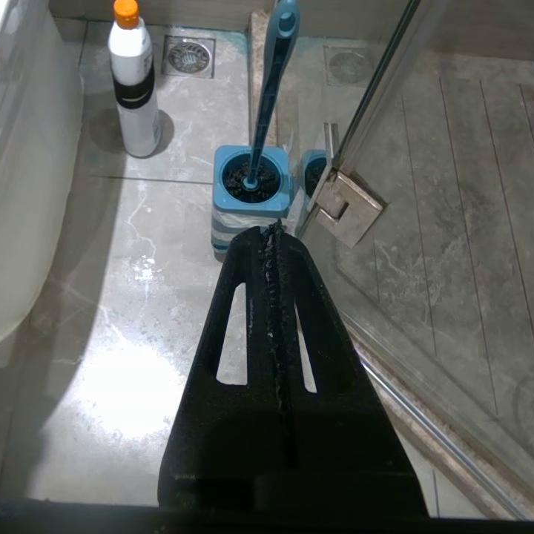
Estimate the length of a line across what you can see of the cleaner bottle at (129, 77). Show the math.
Actual size ≈ 5.9 cm
Edges: (113, 80), (153, 75)
Size in the image = √((153 - 113)² + (80 - 75)²) = 40 px
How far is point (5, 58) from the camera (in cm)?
42.2
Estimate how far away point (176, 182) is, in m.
0.82
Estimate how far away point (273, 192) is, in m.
0.65
